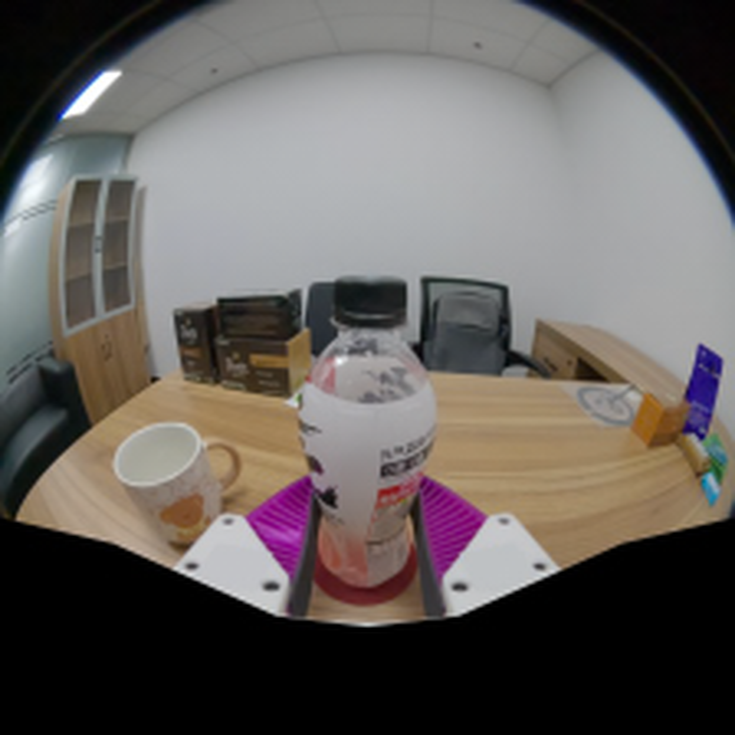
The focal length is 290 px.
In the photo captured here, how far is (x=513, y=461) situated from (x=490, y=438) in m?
0.055

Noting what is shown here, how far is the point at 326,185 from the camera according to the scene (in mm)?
1419

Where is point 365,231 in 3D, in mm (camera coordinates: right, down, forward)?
(-12, -761, 1493)

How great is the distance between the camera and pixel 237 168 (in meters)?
1.405

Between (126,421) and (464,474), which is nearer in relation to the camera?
(464,474)

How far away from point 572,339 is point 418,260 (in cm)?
93.7

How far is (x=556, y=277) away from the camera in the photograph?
55.58 inches

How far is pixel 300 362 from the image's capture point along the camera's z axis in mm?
486

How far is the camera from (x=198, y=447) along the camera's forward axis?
0.640 feet

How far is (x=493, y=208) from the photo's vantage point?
1344mm

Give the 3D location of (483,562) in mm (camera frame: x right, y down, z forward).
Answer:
(37, 63, 70)

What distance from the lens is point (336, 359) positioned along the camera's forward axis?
0.103 m

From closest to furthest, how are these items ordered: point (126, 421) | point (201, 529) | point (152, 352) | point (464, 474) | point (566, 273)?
point (201, 529) < point (464, 474) < point (126, 421) < point (566, 273) < point (152, 352)

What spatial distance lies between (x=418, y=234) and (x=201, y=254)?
143.8 cm

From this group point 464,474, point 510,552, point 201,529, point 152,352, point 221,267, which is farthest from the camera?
point 152,352

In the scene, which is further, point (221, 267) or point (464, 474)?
point (221, 267)

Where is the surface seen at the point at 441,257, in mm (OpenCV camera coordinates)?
(409, -609, 1490)

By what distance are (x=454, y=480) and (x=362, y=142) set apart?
69.47 inches

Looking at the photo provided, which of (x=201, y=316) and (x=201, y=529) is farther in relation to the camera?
(x=201, y=316)

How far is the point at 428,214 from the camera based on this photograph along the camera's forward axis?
4.654 feet

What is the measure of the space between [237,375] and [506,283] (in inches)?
60.34

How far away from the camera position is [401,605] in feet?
0.510

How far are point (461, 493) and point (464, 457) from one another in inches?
2.52
